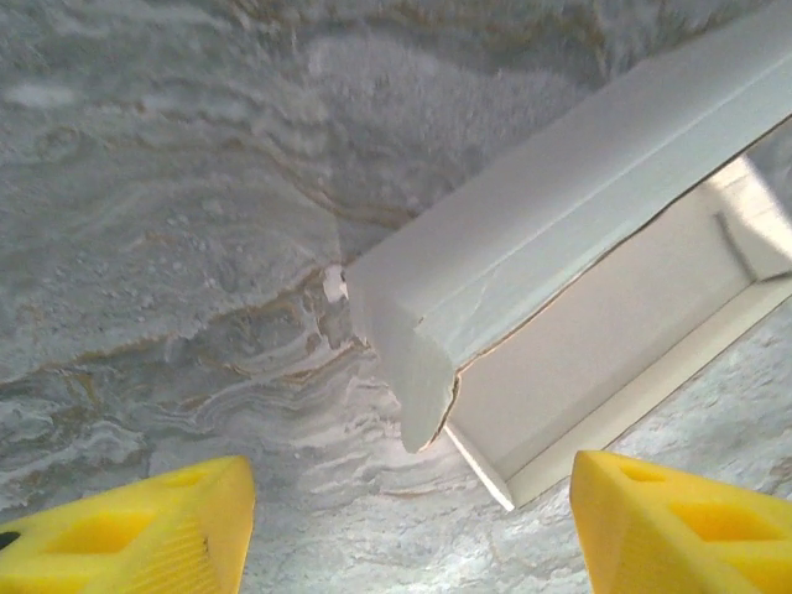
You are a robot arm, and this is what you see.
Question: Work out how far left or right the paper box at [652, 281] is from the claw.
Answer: Something like 13.4 cm to the right.

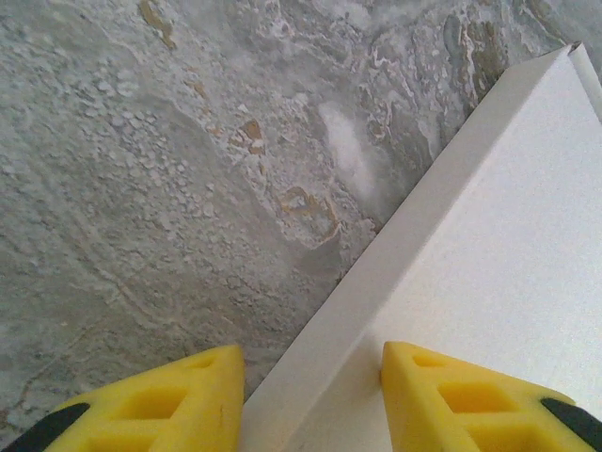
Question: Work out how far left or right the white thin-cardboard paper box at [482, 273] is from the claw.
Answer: Something like 5.3 cm to the right.

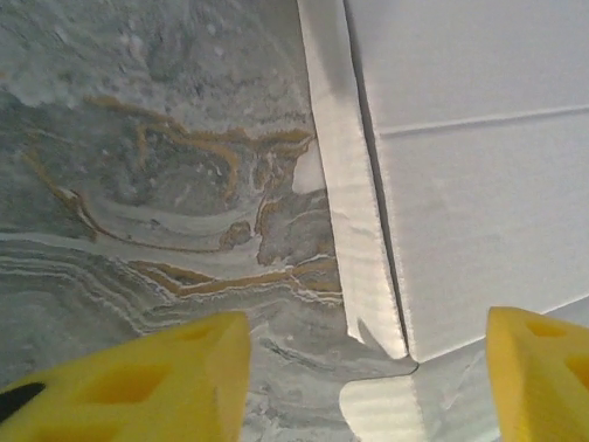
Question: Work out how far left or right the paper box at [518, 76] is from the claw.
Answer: Something like 5.1 cm to the right.

